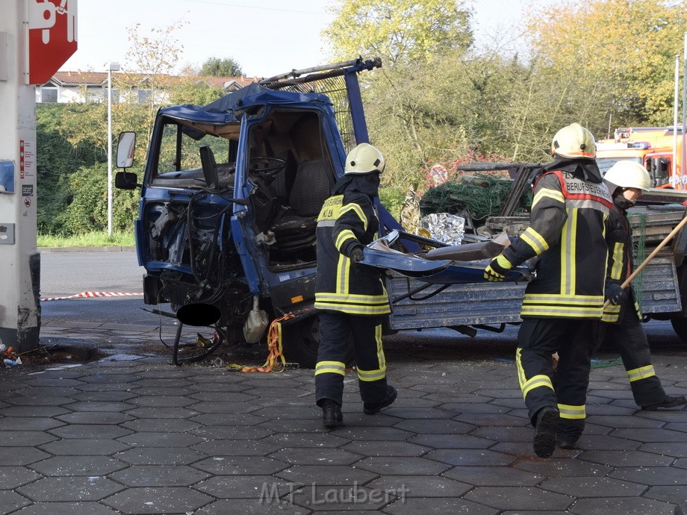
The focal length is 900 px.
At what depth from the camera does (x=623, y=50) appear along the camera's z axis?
1436 inches

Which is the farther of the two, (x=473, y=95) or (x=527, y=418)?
(x=473, y=95)

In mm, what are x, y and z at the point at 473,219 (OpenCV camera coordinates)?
(1296, -385, 9061)

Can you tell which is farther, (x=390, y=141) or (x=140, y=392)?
(x=390, y=141)

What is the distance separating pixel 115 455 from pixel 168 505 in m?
0.90

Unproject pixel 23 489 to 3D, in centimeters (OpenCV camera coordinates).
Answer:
(-147, 107, 415)

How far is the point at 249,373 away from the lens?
7.13m

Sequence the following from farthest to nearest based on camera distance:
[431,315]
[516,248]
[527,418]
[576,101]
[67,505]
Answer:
1. [576,101]
2. [431,315]
3. [527,418]
4. [516,248]
5. [67,505]

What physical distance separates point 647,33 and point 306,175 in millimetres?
34229

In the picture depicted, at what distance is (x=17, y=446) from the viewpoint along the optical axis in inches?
193

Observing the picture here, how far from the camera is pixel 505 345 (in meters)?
8.88

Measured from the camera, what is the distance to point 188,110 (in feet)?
25.4

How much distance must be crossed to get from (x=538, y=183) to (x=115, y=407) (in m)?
3.04

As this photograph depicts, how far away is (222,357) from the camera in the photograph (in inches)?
313

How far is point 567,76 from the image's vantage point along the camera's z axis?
25.9m

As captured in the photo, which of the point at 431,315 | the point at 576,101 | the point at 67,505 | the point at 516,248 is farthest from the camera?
the point at 576,101

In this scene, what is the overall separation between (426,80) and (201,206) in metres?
20.4

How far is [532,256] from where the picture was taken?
4.79 meters

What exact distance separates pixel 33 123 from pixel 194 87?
24538 millimetres

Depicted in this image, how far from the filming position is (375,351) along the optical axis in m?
5.58

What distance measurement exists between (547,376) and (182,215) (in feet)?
12.1

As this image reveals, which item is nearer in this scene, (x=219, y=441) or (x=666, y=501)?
(x=666, y=501)

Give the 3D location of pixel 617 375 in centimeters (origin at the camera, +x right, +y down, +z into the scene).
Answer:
(217, 93, 717)
